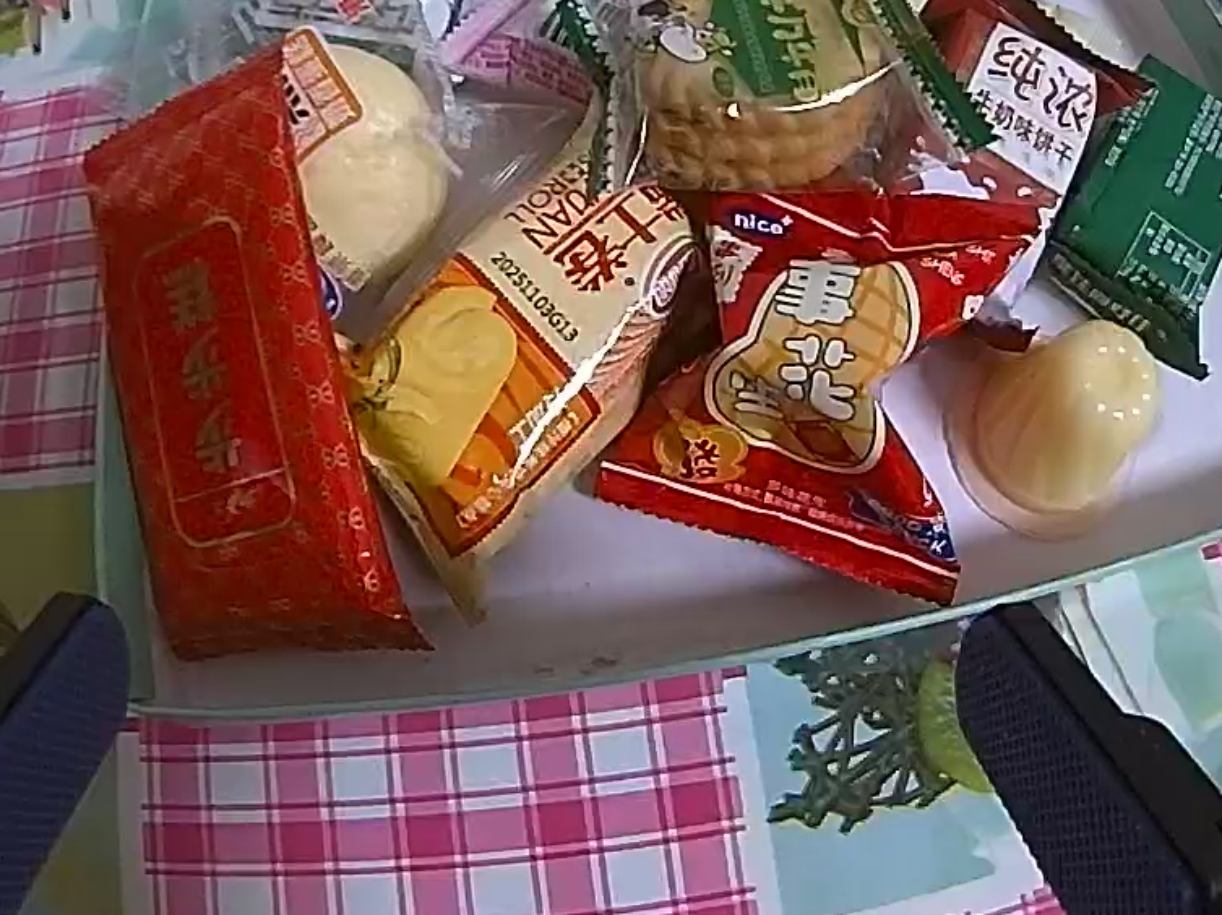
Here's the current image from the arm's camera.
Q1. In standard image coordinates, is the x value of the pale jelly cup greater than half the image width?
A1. yes

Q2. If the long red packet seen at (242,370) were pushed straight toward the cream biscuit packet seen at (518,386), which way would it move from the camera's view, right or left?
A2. right

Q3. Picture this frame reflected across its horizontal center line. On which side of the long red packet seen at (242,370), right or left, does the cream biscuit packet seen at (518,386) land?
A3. right

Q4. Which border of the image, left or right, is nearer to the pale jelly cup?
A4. right

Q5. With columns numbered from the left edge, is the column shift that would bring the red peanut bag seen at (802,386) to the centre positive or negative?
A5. negative

